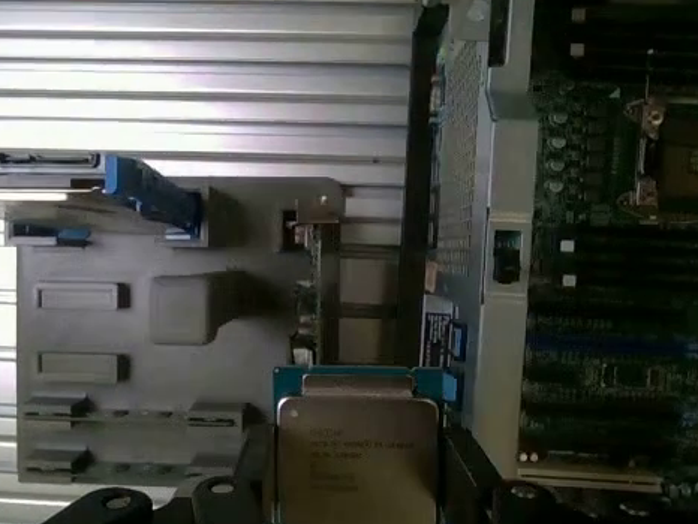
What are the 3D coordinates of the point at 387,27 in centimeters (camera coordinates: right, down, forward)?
(2.4, -15.3, 39.0)

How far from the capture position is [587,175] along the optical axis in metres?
0.372

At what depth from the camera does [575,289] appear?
0.373 metres

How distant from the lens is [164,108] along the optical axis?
389mm

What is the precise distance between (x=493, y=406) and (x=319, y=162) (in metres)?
0.220

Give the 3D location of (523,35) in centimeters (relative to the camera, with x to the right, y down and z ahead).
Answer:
(6.8, -8.9, 23.7)

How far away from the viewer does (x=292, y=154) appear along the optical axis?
39.1 centimetres

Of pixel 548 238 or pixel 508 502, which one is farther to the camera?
pixel 548 238

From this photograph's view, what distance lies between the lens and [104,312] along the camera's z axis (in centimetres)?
37.5

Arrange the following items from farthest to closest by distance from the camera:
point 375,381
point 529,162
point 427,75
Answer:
point 427,75, point 529,162, point 375,381

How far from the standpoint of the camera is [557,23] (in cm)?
36.8

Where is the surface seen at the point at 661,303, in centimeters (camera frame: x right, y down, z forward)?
(19.3, 2.6, 37.6)

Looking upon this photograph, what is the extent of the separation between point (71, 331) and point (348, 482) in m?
0.295

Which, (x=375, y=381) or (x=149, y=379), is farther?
(x=149, y=379)

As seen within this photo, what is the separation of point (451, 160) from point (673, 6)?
195 millimetres

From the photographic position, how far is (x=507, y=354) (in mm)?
221

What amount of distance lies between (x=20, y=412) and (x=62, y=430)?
3.1 cm

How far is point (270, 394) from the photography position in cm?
37.8

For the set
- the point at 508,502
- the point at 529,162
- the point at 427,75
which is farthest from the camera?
the point at 427,75

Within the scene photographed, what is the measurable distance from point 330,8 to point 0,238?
0.272m

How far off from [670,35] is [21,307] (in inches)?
17.62

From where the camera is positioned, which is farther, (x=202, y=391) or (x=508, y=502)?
(x=202, y=391)

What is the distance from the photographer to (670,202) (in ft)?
1.227
